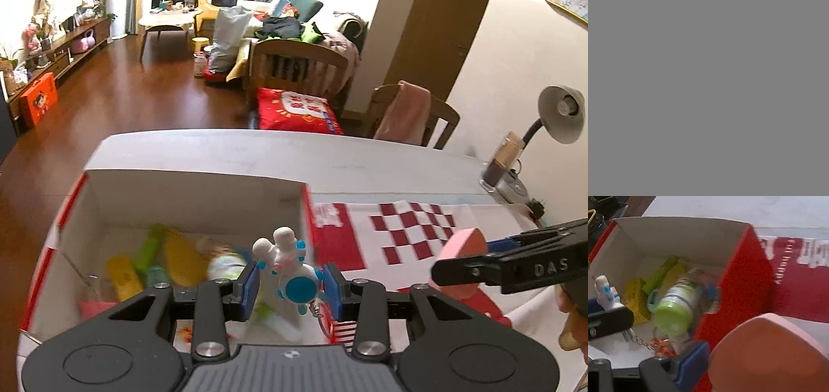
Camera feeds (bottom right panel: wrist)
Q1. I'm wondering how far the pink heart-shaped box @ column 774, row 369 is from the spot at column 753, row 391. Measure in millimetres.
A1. 18 mm

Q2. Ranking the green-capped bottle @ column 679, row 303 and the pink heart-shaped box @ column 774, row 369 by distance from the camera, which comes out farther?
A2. the green-capped bottle

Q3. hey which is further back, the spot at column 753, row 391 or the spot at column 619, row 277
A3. the spot at column 619, row 277

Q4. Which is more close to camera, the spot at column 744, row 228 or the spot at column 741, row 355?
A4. the spot at column 741, row 355

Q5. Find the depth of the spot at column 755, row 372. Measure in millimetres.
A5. 130 mm

